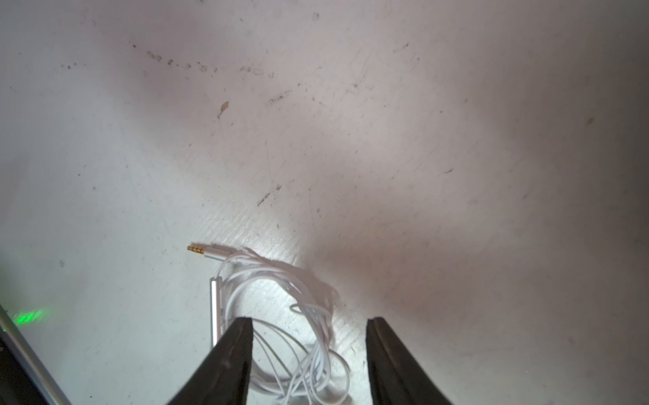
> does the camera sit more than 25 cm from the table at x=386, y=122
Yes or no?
No
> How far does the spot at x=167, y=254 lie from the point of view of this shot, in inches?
6
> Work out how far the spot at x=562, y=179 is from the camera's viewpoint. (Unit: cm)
10
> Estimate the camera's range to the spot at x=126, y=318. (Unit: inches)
6
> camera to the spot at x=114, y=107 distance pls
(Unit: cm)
16
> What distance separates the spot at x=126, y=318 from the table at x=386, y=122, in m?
0.21
